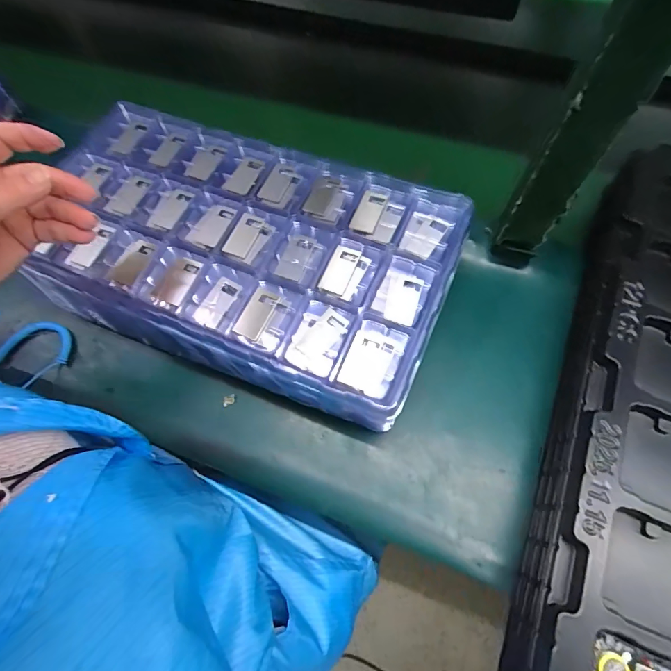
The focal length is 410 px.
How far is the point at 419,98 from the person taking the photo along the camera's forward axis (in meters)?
0.69

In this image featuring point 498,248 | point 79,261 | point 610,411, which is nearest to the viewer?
point 610,411

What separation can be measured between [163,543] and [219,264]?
0.711 ft

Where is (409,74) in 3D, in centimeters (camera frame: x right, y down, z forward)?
(12.0, -42.3, 66.4)

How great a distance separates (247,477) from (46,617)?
9.17 inches

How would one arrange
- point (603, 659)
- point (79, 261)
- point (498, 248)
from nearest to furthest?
point (603, 659), point (79, 261), point (498, 248)

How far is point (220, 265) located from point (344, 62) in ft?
1.70

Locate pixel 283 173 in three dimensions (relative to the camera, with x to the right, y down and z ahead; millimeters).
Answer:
(-49, -155, 391)

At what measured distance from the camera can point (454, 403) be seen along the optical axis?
444 mm

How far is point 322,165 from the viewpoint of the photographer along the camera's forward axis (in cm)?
38.7

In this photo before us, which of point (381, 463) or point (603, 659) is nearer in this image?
point (603, 659)

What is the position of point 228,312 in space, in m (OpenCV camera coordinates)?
(-0.089, -0.019, 0.339)

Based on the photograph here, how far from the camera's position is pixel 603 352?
0.36 metres

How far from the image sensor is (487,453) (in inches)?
16.09

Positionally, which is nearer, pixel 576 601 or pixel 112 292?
pixel 576 601

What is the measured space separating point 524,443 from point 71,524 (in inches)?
14.72

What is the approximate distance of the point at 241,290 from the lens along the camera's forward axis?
1.131 feet

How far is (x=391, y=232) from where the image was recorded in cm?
35.9

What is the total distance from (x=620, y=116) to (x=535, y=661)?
0.39 meters

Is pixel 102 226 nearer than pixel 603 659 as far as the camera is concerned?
No

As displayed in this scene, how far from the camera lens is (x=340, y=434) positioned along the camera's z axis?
0.40 meters

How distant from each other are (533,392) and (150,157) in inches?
17.83

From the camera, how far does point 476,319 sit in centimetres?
46.1
